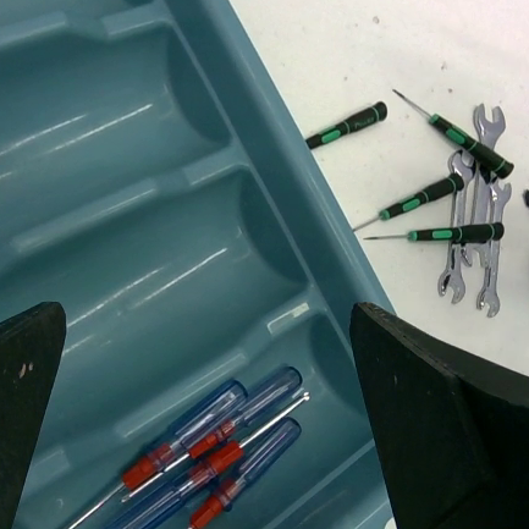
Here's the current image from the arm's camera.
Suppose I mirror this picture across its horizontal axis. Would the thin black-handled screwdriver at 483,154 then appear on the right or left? right
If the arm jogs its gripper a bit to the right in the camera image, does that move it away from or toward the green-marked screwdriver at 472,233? toward
